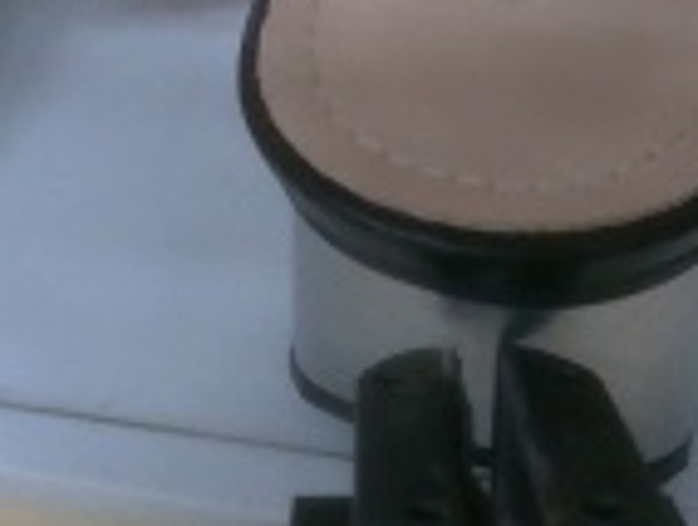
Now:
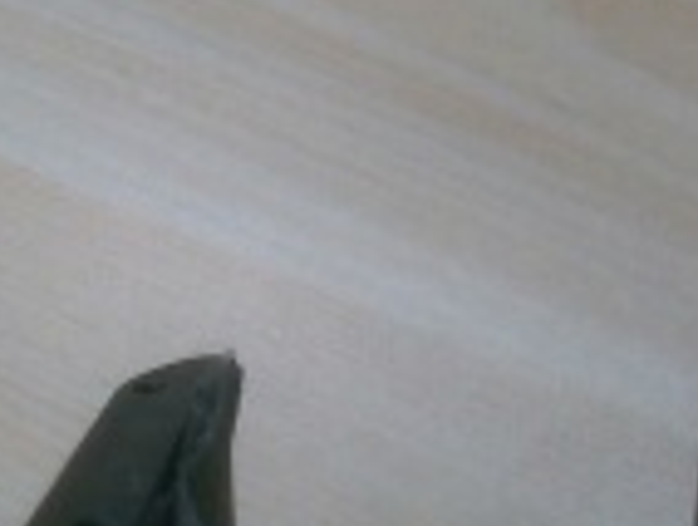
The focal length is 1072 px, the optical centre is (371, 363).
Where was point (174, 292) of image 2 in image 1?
out of view
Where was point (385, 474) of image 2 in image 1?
out of view
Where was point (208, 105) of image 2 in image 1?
out of view
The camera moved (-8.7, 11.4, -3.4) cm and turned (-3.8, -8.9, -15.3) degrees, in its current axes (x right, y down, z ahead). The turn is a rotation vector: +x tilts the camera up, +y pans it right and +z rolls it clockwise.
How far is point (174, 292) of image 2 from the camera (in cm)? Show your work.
In image 1: out of view, so can't triangulate
Depth ~ 16.8 cm
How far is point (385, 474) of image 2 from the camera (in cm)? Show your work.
In image 1: out of view, so can't triangulate
Depth ~ 15.3 cm
